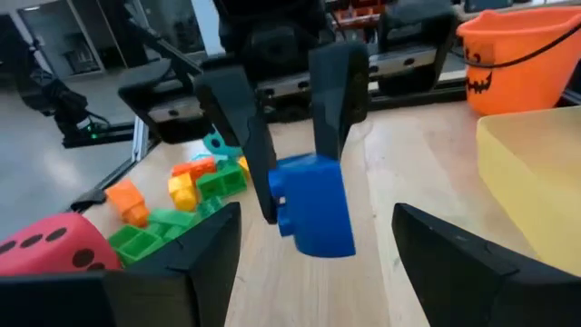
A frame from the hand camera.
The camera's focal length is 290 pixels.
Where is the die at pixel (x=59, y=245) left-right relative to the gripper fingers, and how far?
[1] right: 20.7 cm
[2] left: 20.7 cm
2
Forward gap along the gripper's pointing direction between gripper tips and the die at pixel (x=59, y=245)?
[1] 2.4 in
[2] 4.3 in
2
